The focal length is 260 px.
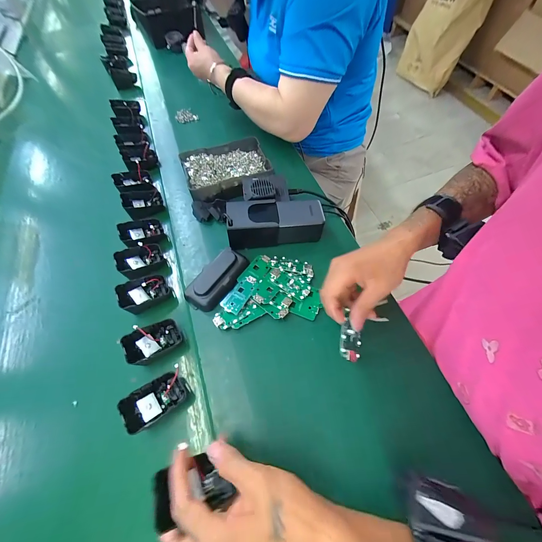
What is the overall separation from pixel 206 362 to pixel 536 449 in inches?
13.32

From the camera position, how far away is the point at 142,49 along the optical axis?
3.159ft

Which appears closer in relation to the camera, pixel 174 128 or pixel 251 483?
pixel 251 483

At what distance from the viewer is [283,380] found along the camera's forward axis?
1.114 feet

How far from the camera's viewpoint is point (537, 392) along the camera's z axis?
0.650 ft

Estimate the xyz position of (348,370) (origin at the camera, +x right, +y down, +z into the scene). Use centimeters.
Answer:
(10.2, 13.1, 33.6)

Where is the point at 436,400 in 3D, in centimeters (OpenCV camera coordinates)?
(19.8, 15.4, 30.5)

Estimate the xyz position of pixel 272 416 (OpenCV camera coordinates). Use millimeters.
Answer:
(2, 181, 316)

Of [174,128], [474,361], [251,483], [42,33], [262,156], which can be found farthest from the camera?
[42,33]

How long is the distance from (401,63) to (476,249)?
7.363ft

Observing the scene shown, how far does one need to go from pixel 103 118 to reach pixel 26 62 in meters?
0.845

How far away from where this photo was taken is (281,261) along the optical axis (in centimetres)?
41.2

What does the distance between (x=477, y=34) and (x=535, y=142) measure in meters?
2.179

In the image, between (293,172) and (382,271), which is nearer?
(382,271)

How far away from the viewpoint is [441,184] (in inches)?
59.20

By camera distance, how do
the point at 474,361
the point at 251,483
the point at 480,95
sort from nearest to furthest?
1. the point at 251,483
2. the point at 474,361
3. the point at 480,95

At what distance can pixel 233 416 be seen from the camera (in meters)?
0.312

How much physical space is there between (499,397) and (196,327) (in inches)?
13.59

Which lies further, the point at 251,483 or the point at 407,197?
the point at 407,197

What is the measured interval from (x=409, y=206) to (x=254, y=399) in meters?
1.467

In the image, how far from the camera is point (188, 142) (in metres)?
0.661

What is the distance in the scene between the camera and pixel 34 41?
1.205m

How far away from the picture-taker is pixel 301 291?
376mm
